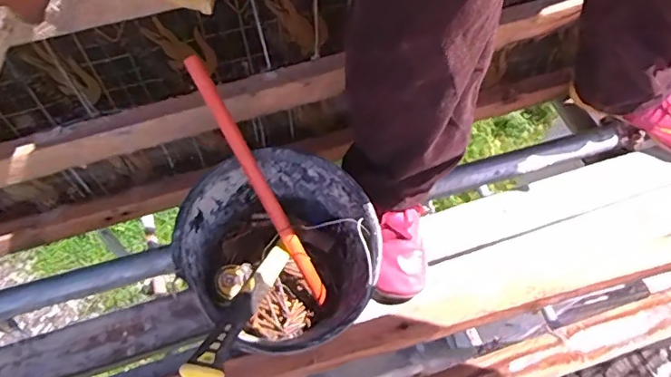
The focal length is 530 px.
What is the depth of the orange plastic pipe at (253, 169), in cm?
70.6
